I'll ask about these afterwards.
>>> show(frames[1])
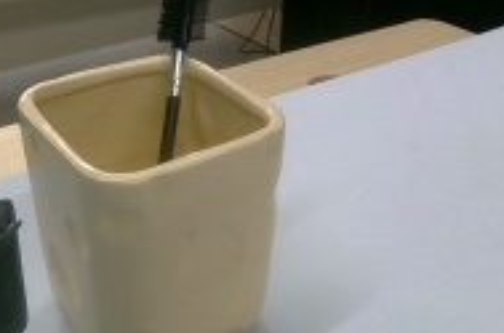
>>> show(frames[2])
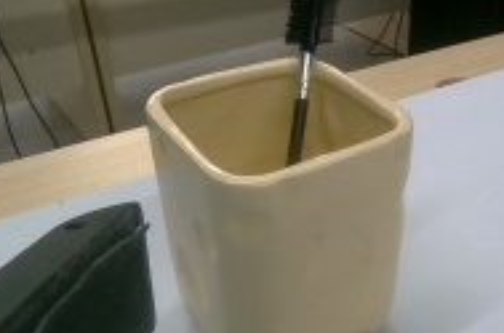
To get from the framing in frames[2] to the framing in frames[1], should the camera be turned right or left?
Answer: right
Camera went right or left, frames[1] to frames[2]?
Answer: left
